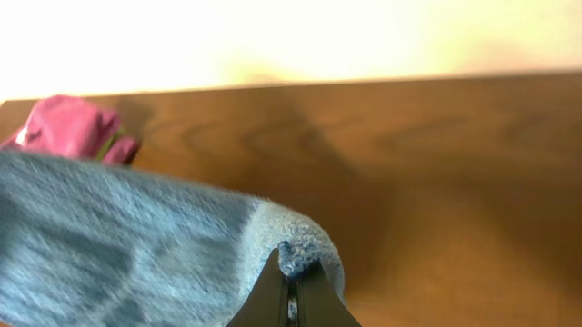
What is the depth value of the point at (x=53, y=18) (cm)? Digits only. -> 50.2
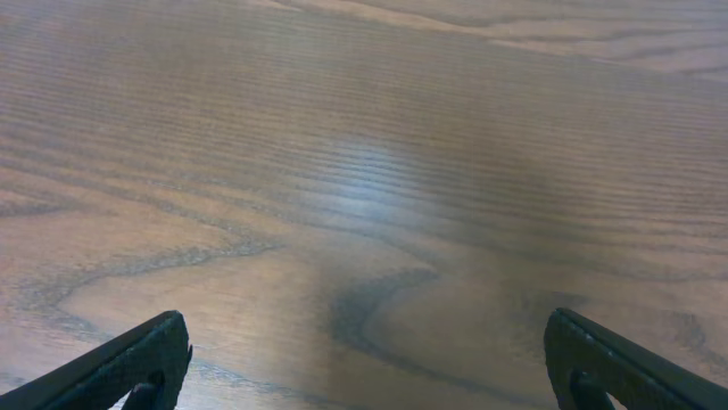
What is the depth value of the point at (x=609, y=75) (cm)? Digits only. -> 26.2
